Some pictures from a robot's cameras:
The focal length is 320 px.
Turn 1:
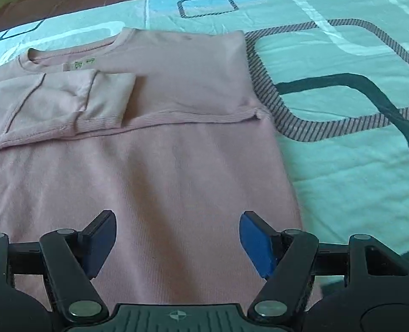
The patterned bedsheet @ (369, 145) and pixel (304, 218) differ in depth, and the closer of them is pixel (304, 218).
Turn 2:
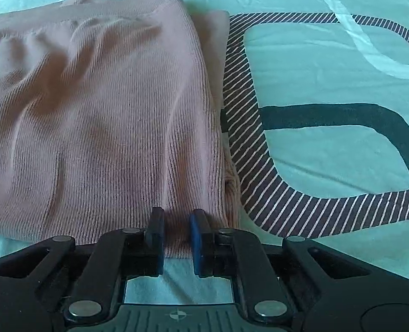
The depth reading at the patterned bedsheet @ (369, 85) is 0.241 meters.
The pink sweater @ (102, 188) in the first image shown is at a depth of 0.246 meters.
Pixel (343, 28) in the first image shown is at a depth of 0.438 meters.
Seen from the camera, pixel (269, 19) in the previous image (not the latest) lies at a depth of 0.477 meters.
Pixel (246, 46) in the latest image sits 0.273 meters from the camera.
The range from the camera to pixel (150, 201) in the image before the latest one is 0.235 meters.
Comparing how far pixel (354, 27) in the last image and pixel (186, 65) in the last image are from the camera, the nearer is pixel (186, 65) in the last image.
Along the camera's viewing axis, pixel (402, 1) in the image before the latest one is 0.519 meters out.
